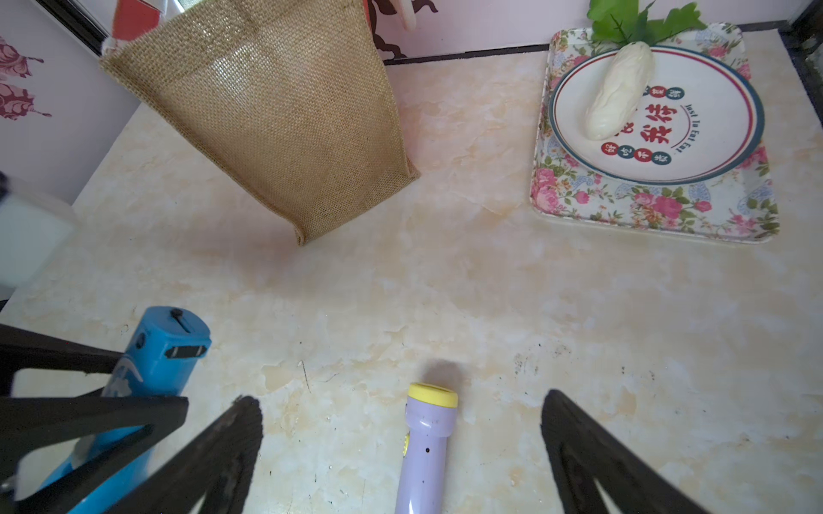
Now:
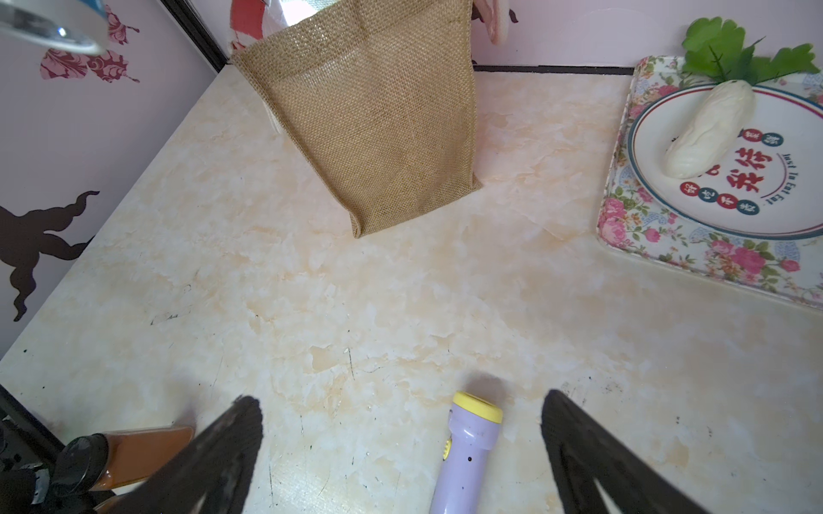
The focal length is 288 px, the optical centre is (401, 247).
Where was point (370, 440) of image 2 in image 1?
[332, 452]
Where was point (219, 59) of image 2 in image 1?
hidden
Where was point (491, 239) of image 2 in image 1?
[434, 225]
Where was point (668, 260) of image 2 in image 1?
[598, 219]
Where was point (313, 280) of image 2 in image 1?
[259, 296]
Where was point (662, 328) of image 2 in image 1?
[600, 284]
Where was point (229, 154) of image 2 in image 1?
[161, 180]
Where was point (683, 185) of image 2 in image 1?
[604, 146]
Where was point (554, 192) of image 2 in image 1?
[490, 171]
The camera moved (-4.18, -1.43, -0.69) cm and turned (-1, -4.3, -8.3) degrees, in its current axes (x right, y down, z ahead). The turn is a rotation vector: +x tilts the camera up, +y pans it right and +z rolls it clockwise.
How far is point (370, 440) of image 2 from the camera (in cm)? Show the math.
Match in image 1: (332, 452)
Lens distortion: small, but non-square pixels can throw off triangulation
Depth by eye ~ 30.6 cm
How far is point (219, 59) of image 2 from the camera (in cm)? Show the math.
Match in image 1: hidden, so can't triangulate
Depth by eye ~ 72.1 cm
